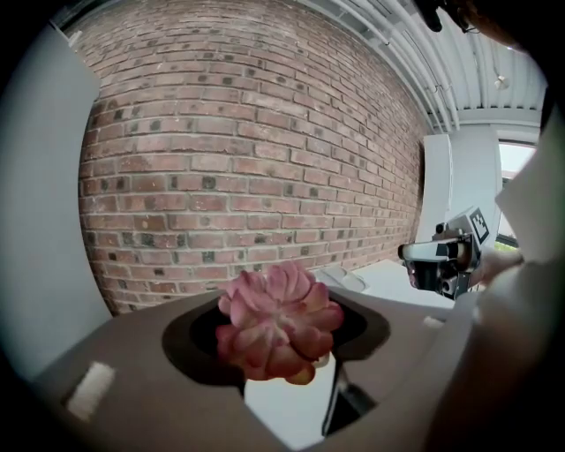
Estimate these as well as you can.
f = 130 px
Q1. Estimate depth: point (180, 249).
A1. 0.356 metres.

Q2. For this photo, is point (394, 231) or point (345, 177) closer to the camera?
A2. Point (345, 177).

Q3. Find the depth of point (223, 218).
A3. 0.391 metres.

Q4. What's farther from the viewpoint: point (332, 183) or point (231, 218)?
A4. Point (332, 183).

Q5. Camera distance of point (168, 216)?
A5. 0.324 metres.

